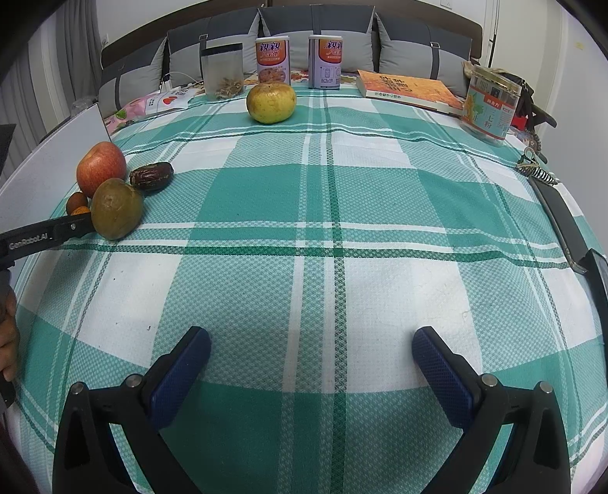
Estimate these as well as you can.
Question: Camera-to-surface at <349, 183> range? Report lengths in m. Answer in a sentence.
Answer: The surface at <349, 183> sits about 0.182 m away.

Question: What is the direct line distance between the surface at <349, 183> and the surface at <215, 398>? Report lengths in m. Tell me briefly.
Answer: Somewhere around 0.170 m.

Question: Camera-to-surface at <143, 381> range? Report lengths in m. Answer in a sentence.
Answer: The camera is 0.058 m from the surface at <143, 381>.

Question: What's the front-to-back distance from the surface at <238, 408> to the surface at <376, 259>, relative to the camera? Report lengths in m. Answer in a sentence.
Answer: The surface at <376, 259> sits 0.050 m further back.

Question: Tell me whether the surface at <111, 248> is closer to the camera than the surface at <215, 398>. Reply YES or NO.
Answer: NO

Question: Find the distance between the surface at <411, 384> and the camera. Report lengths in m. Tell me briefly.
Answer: Roughly 0.089 m.

